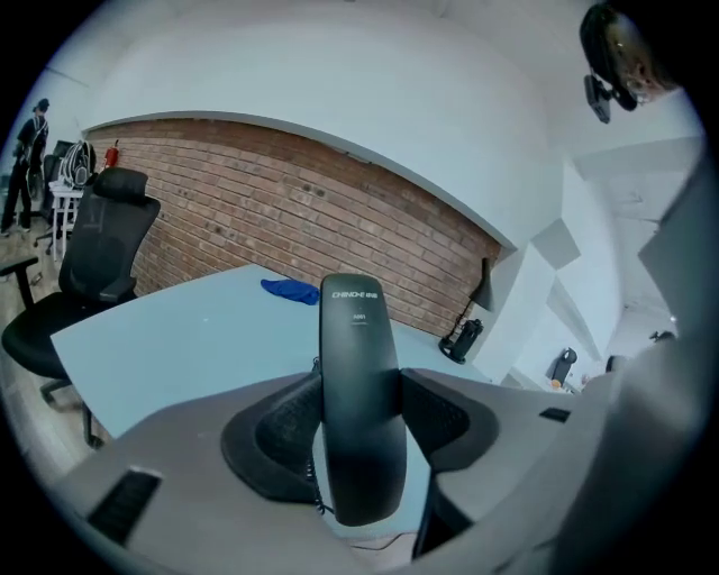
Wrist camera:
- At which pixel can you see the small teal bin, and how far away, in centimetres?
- The camera can't see the small teal bin from here.
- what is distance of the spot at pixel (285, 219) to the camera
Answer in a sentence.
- Its depth is about 73.3 centimeters.
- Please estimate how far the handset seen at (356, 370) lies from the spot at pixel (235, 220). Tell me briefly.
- About 94.8 centimeters.
